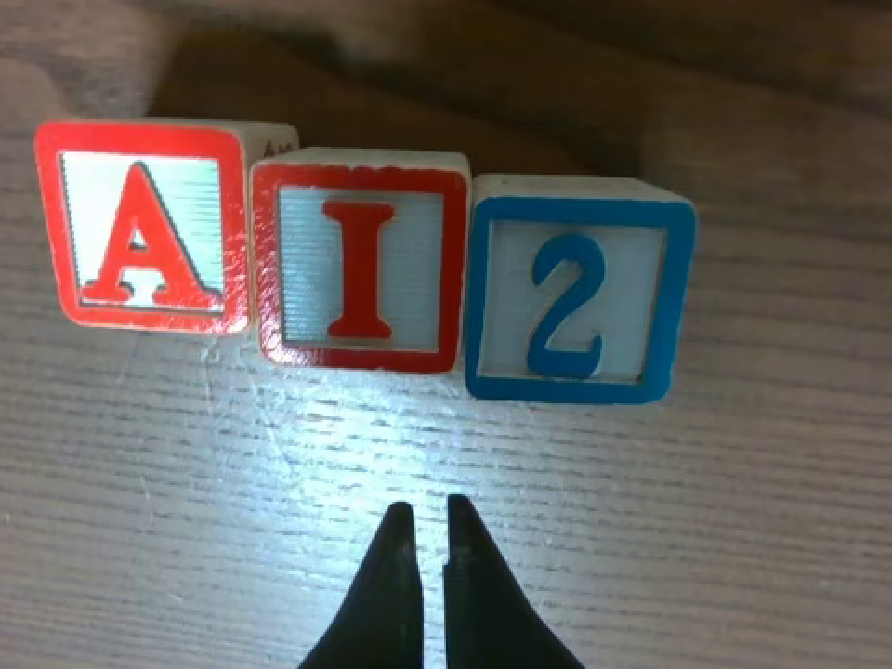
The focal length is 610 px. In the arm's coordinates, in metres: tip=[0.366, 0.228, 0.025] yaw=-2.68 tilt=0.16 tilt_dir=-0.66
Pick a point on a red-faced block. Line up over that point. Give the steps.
Red-faced block: pixel (359, 210)
Spot straight below the gripper: (426, 451)
Offset right in the image ≈ -0.007 m
Offset up in the image ≈ 0.053 m
Image right, in the arm's axes = (cos(yaw), sin(yaw)) = (cos(-2.68), sin(-2.68)) = (-0.895, -0.445)
Image up, in the arm's axes = (-sin(yaw), cos(yaw)) = (0.445, -0.895)
Move = offset right × image right + offset up × image up = -0.007 × (-0.895, -0.445) + 0.053 × (0.445, -0.895) = (0.030, -0.044) m
Target = tip + move = (0.366, 0.228) + (0.030, -0.044) = (0.396, 0.184) m
Distance to move = √(0.030² + (-0.044)²) = 0.053 m
Lined up before the move (within 0.02 m)? 0.053 ≥ 0.02, so no
